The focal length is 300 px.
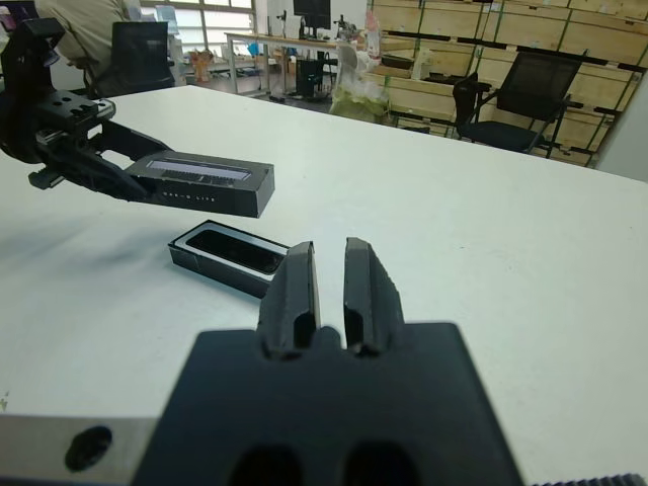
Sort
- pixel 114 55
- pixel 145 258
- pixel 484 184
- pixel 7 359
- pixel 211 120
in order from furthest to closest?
pixel 114 55 → pixel 211 120 → pixel 484 184 → pixel 145 258 → pixel 7 359

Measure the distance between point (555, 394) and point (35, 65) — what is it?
43.1 cm

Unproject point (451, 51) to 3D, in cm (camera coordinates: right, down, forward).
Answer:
(97.0, -173.9, 248.8)

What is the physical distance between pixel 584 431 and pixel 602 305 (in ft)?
0.47

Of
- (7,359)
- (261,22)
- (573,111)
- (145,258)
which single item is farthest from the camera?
(261,22)

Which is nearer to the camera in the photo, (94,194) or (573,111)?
(94,194)

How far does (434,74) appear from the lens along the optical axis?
103.18 inches

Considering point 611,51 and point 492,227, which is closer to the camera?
point 492,227

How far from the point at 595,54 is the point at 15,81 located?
123.36 inches

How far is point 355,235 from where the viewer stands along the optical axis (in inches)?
12.61

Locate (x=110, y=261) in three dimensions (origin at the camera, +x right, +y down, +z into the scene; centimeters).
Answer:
(-19.1, 0.2, 25.6)

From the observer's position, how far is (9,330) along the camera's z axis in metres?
0.19

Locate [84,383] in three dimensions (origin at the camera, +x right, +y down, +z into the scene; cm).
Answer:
(-14.5, 7.2, 17.1)

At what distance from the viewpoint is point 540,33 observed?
2.19 meters

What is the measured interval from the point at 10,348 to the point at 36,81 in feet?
0.65

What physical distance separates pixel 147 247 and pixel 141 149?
9.3 cm

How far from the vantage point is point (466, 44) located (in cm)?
241.9

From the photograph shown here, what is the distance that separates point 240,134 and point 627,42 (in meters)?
2.90

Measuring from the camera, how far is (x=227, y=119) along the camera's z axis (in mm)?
662

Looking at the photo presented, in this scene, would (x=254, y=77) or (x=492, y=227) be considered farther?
(x=254, y=77)

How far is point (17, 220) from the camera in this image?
11.44 inches

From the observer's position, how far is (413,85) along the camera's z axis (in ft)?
8.26

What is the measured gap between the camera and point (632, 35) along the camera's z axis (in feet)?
6.34
